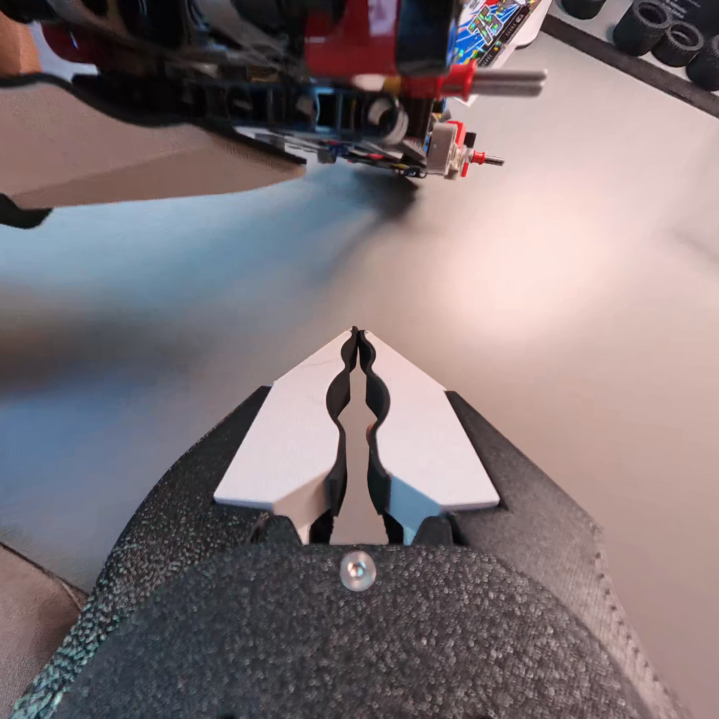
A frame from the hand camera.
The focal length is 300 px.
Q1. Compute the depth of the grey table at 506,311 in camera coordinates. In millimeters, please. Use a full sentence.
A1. The depth of the grey table at 506,311 is 229 mm.

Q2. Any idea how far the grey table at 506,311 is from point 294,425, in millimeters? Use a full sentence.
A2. The estimated distance from point 294,425 to the grey table at 506,311 is 203 mm.

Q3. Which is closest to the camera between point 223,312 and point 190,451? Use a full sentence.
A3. Of the two, point 223,312 and point 190,451, the one nearest the camera is point 190,451.

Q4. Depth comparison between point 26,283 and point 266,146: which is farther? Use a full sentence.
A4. Comparing how far point 26,283 and point 266,146 are from the camera, the farther is point 26,283.

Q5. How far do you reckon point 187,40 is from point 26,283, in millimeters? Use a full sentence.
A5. A string stretched from point 187,40 to point 26,283 would measure 233 mm.

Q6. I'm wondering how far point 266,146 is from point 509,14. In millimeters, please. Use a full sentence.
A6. The direct distance between point 509,14 and point 266,146 works out to 398 mm.

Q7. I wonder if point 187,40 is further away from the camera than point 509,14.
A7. nope

